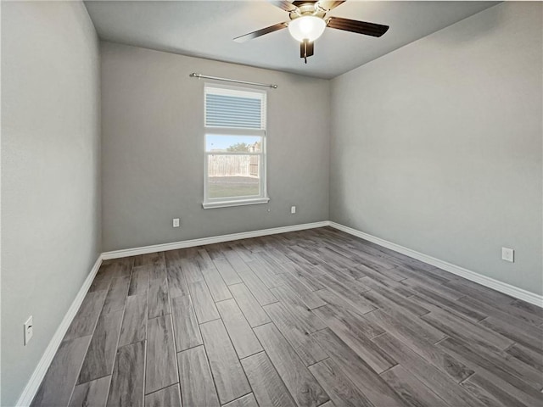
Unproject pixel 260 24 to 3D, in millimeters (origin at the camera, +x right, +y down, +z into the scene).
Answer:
(-108, -1833, 2695)

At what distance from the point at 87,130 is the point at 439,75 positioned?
373 centimetres

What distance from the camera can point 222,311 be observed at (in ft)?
7.11

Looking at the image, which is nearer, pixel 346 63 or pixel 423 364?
pixel 423 364

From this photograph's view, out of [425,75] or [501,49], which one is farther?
[425,75]

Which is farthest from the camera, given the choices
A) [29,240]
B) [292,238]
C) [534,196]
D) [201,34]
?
[292,238]

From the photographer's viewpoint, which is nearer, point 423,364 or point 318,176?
point 423,364

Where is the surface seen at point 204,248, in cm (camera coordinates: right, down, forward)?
(-94, 64, 371)

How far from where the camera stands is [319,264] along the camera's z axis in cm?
316

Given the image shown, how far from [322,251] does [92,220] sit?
2.76 meters

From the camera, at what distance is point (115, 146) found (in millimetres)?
3258

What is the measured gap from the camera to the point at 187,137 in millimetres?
3648

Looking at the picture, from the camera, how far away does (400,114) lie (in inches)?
135

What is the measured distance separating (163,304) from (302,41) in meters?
2.53

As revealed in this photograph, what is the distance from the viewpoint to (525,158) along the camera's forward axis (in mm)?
2320

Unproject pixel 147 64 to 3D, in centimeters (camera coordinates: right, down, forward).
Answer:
(-157, -175, 333)

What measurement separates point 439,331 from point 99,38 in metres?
4.42

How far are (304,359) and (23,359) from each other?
1473 mm

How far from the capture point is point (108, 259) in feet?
10.7

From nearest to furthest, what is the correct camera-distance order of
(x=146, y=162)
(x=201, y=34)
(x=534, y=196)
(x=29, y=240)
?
(x=29, y=240) < (x=534, y=196) < (x=201, y=34) < (x=146, y=162)

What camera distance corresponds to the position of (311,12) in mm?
2049

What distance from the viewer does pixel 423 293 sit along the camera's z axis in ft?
8.04

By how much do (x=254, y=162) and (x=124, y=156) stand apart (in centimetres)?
184
